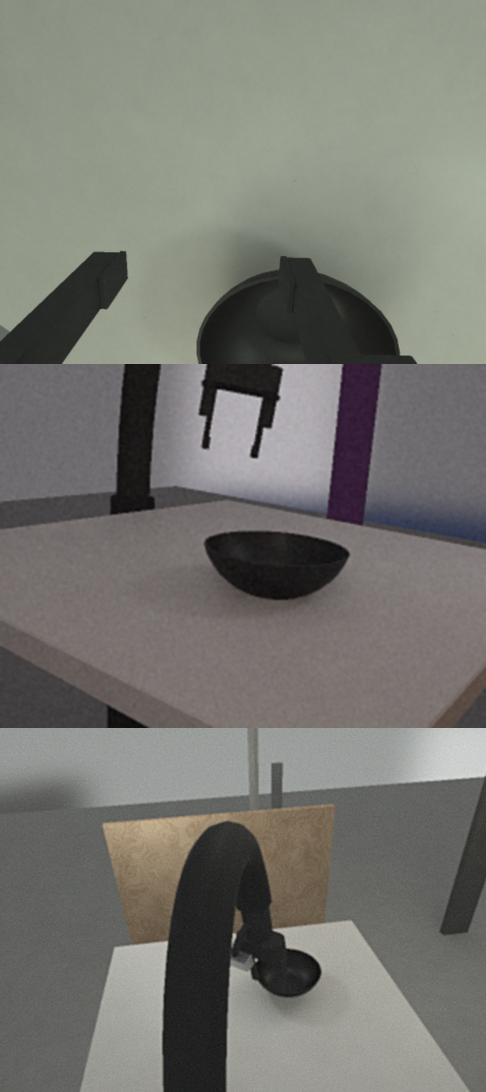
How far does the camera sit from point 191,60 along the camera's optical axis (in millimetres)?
217

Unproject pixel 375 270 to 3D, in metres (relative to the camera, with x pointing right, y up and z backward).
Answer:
(0.126, -0.084, -0.255)

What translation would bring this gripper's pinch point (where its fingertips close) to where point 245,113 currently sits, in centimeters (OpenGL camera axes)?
(1.7, 9.0, -12.3)

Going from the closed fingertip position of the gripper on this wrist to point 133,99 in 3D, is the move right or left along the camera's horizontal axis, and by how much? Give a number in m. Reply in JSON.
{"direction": "left", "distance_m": 0.079}

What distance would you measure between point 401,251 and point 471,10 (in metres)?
0.19

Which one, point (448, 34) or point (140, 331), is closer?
point (448, 34)

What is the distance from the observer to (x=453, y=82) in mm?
203

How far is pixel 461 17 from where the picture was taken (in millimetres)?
191

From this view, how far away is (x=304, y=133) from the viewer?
0.739ft

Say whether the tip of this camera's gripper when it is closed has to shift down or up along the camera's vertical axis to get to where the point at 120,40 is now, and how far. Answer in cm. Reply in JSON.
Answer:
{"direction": "up", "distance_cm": 14.7}

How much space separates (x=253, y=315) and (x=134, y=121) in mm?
224

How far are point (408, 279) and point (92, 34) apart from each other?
0.35 m

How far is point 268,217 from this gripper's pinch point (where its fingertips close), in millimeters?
153

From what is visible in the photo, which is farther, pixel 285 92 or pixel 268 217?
pixel 268 217

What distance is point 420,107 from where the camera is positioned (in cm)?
21.1

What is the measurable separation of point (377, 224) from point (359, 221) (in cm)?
1.6

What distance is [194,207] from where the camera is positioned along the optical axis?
255 mm

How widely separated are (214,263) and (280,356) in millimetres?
126

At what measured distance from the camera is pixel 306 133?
22.5 centimetres

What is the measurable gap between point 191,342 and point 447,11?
382mm

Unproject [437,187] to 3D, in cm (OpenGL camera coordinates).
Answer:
(16.5, -0.4, -22.7)

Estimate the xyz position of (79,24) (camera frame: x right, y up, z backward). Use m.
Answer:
(-0.132, 0.128, -0.218)

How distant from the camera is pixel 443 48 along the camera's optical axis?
0.20 meters

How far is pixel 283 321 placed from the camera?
0.28 metres

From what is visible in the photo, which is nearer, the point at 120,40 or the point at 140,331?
the point at 120,40
